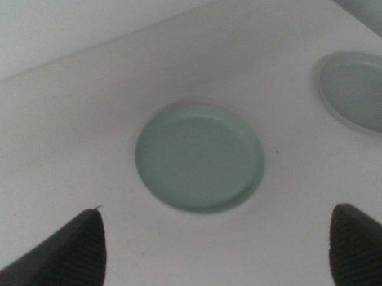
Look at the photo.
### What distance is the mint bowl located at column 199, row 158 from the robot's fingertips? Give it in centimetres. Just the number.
41.7

